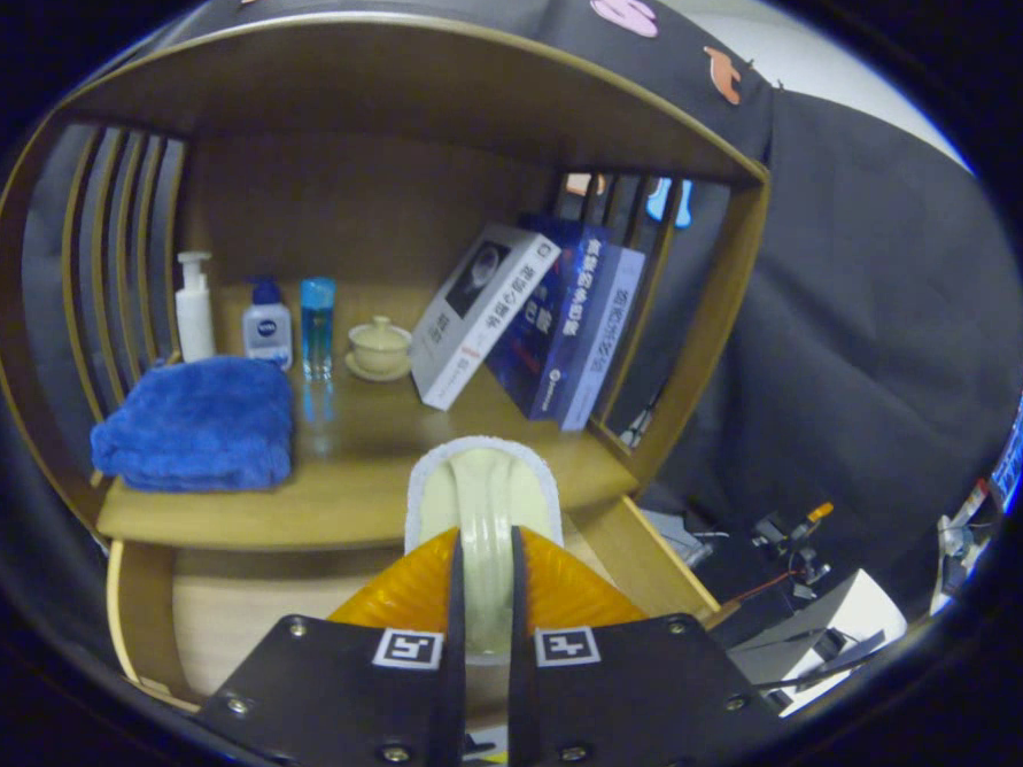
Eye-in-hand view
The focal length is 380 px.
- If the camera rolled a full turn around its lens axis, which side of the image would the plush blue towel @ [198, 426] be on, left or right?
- Left.
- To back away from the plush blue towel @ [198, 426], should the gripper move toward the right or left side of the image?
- Right.
